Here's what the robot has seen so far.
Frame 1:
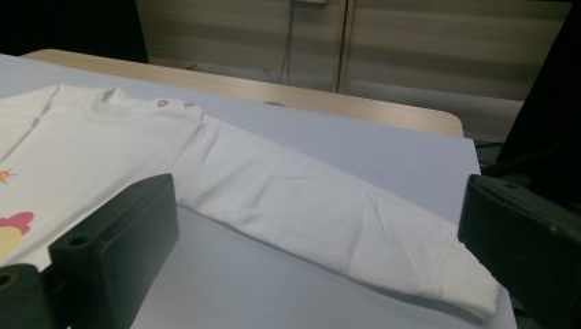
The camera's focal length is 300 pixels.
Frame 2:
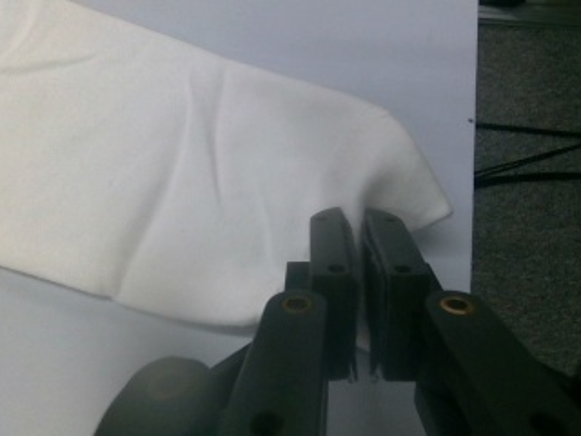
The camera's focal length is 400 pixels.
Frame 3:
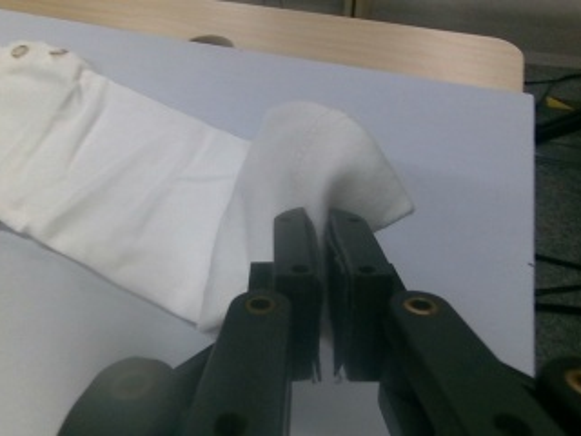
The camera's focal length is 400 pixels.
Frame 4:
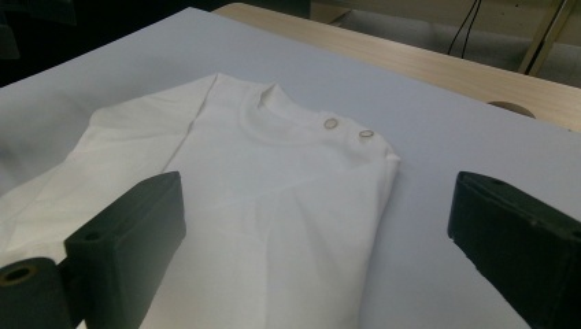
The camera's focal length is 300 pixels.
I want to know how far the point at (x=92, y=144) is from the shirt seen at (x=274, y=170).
19.5 cm

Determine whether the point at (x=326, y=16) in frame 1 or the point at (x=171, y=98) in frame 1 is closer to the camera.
the point at (x=171, y=98) in frame 1

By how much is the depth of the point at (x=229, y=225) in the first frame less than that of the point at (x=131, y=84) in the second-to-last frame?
4.3 cm

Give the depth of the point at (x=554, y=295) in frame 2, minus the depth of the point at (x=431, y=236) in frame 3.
57.4 cm

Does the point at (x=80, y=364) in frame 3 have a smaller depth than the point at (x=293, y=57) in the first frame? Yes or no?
yes

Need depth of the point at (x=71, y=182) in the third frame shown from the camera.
21.6 cm

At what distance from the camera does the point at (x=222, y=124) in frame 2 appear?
13.6 cm

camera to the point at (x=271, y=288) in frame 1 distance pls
18.9 cm

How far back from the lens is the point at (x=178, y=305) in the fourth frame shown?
18.1 cm

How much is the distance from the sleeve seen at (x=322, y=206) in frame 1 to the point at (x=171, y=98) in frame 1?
26.5 cm

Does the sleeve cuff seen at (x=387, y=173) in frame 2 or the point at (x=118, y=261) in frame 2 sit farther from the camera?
the point at (x=118, y=261) in frame 2

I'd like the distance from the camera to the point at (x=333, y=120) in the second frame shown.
10.6 cm

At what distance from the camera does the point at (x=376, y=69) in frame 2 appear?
14.2 cm

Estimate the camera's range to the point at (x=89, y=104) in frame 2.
14.6 cm

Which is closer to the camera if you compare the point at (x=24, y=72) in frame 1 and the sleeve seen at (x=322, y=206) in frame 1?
the sleeve seen at (x=322, y=206) in frame 1

